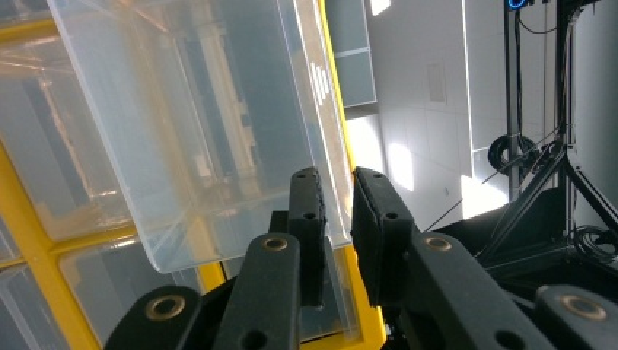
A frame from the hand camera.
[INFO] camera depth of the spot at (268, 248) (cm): 7.1
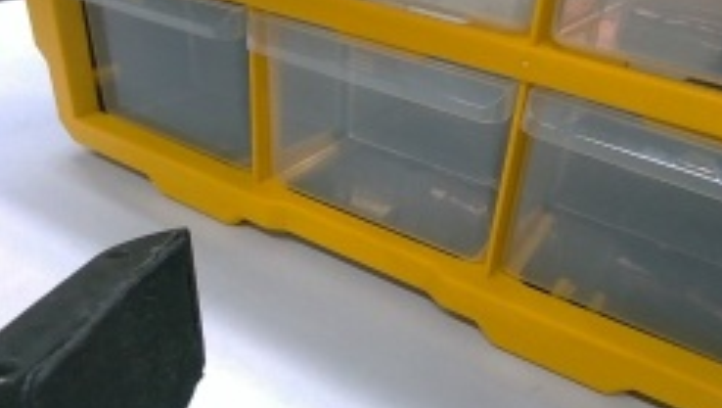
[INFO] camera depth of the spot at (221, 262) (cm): 29.5
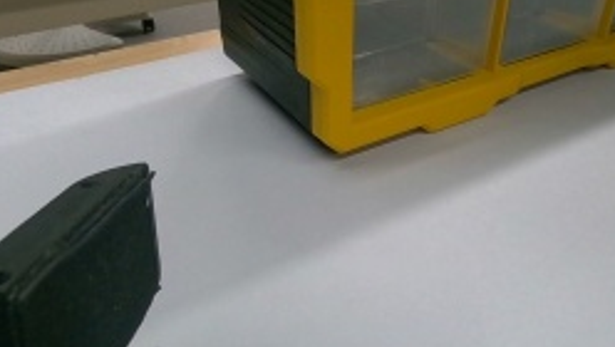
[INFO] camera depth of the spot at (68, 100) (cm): 38.8
